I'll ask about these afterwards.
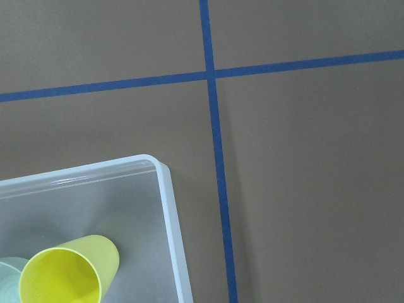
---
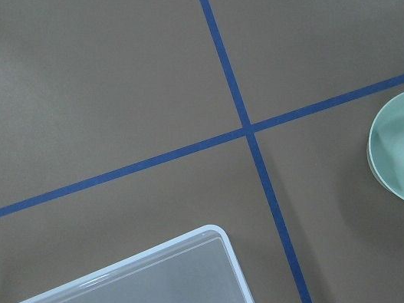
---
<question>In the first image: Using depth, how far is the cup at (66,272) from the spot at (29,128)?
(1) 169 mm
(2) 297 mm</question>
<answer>1</answer>
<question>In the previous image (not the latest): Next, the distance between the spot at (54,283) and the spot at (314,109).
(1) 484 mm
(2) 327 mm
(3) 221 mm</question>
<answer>2</answer>
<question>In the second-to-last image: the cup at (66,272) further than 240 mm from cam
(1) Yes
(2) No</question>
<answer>1</answer>
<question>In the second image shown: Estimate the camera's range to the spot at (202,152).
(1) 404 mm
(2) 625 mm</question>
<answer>1</answer>
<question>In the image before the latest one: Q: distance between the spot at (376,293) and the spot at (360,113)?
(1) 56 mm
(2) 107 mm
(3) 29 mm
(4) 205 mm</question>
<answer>4</answer>
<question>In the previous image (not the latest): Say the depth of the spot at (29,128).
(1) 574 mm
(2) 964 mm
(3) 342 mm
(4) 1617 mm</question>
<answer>3</answer>
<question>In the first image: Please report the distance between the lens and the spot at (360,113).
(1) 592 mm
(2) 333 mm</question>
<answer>2</answer>
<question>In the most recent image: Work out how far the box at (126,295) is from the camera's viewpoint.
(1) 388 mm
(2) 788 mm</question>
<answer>1</answer>
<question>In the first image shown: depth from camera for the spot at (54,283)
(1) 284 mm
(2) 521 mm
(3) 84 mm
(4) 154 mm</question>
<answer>1</answer>
